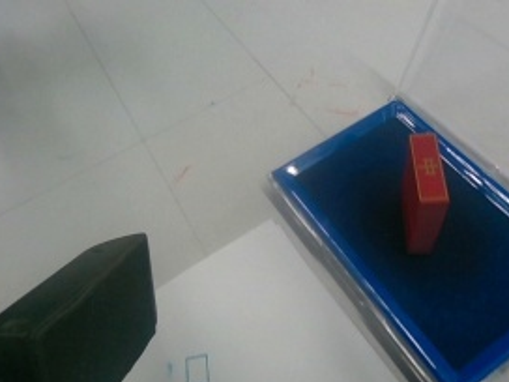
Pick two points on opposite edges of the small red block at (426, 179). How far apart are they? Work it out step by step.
Real size ≈ 5.1 cm
Edges: (426, 133), (426, 253)
Size in pixels = 253 − 133 = 120 px
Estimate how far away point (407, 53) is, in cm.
26.8
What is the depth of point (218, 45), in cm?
29.3
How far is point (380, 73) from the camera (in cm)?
26.1
